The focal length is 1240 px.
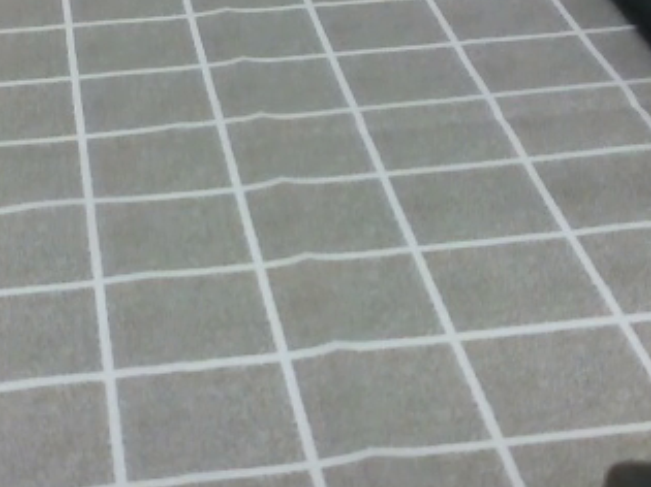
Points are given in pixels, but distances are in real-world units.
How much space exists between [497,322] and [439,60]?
14.7cm

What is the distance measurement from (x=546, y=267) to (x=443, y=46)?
0.439 feet

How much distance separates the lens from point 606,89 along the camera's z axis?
0.466m

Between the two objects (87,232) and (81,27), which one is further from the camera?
(81,27)

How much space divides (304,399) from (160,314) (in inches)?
2.12

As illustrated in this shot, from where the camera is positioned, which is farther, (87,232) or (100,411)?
(87,232)

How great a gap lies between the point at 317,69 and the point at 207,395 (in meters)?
0.176

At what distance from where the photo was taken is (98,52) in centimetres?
48.3

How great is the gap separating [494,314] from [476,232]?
0.127 feet

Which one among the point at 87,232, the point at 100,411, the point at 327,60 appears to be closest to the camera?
the point at 100,411

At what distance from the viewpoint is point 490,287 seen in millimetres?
380

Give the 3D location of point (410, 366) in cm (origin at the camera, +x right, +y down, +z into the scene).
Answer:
(2.4, 3.4, 35.4)

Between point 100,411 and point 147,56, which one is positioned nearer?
point 100,411

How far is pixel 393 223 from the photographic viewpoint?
40.3 centimetres

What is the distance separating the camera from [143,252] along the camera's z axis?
0.389m

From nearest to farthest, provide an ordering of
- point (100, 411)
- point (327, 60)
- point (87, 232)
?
1. point (100, 411)
2. point (87, 232)
3. point (327, 60)

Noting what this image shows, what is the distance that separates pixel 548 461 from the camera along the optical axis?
328 millimetres

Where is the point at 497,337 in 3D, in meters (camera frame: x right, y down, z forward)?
(0.049, 0.027, 0.363)

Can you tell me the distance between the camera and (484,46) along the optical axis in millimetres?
490

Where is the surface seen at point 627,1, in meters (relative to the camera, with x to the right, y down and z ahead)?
(0.118, -0.096, 0.507)

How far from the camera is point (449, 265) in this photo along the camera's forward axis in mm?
388

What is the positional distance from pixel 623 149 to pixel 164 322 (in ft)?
0.562

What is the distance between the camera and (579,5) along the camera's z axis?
516 mm
